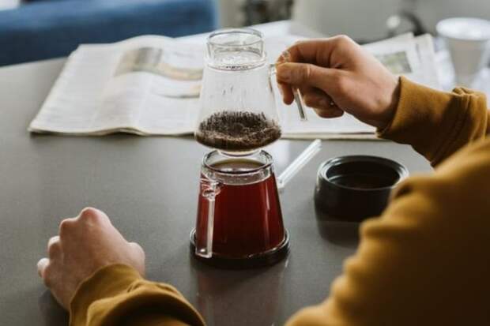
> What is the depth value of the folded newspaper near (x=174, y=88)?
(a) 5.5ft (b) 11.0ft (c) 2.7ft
(a) 5.5ft
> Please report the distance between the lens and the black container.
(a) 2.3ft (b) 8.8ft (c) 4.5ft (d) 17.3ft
(c) 4.5ft
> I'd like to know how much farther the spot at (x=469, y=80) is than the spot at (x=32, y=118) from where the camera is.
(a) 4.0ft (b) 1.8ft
(b) 1.8ft
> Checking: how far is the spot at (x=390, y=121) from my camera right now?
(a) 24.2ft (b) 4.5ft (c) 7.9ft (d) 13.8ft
(b) 4.5ft
